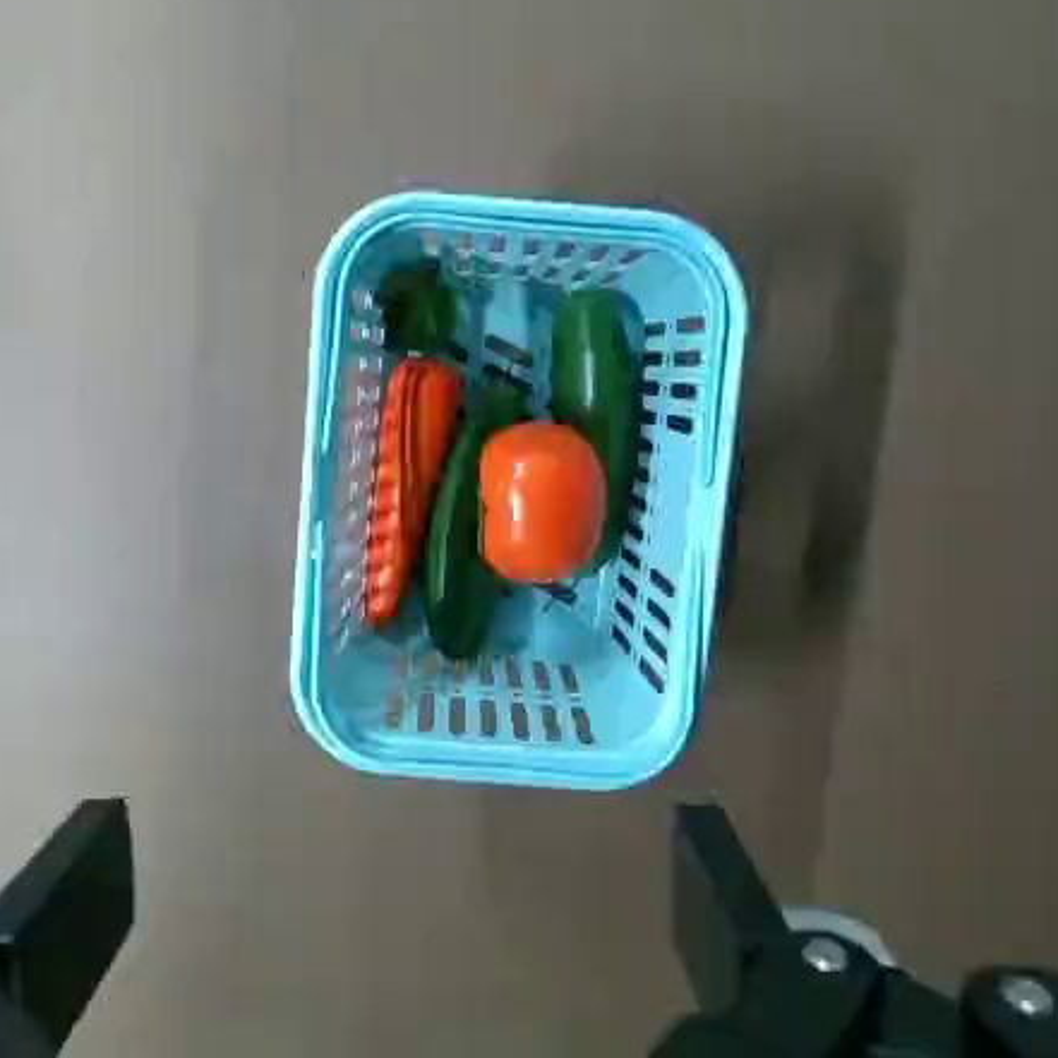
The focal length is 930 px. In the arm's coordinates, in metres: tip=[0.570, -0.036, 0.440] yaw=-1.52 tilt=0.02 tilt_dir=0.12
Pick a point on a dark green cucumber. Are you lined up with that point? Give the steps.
Dark green cucumber: at (464, 591)
Going straight down, the gripper lands at: (447, 515)
Error right in the picture ≈ 0.009 m
Error up in the picture ≈ -0.045 m
Picture right, in the arm's axes = (cos(yaw), sin(yaw)) = (cos(-1.52), sin(-1.52)) = (0.051, -0.999)
Picture up, in the arm's axes = (-sin(yaw), cos(yaw)) = (0.999, 0.051)
Move = error right × picture right + error up × picture up = 0.009 × (0.051, -0.999) + (-0.045) × (0.999, 0.051) = (-0.044, -0.011) m
New position = tip + move = (0.570, -0.036) + (-0.044, -0.011) = (0.526, -0.047) m
Length of the move = √((-0.044)² + (-0.011)²) = 0.045 m
Lined up (within 0.02 m)? 0.045 ≥ 0.02, so no
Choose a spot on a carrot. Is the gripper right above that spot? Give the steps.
Carrot: at (421, 411)
Going straight down, the gripper lands at: (447, 515)
Error right in the picture ≈ -0.015 m
Error up in the picture ≈ 0.061 m
Picture right, in the arm's axes = (cos(yaw), sin(yaw)) = (cos(-1.52), sin(-1.52)) = (0.051, -0.999)
Picture up, in the arm's axes = (-sin(yaw), cos(yaw)) = (0.999, 0.051)
Move = error right × picture right + error up × picture up = -0.015 × (0.051, -0.999) + 0.061 × (0.999, 0.051) = (0.060, 0.018) m
New position = tip + move = (0.570, -0.036) + (0.060, 0.018) = (0.630, -0.018) m
Length of the move = √(0.060² + 0.018²) = 0.063 m
Lined up (within 0.02 m)? 0.063 ≥ 0.02, so no
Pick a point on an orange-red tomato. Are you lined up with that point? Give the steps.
Orange-red tomato: at (543, 476)
Going straight down, the gripper lands at: (447, 515)
Error right in the picture ≈ 0.051 m
Error up in the picture ≈ 0.028 m
Picture right, in the arm's axes = (cos(yaw), sin(yaw)) = (cos(-1.52), sin(-1.52)) = (0.051, -0.999)
Picture up, in the arm's axes = (-sin(yaw), cos(yaw)) = (0.999, 0.051)
Move = error right × picture right + error up × picture up = 0.051 × (0.051, -0.999) + 0.028 × (0.999, 0.051) = (0.031, -0.050) m
New position = tip + move = (0.570, -0.036) + (0.031, -0.050) = (0.601, -0.086) m
Length of the move = √(0.031² + (-0.050)²) = 0.059 m
Lined up (within 0.02 m)? 0.059 ≥ 0.02, so no
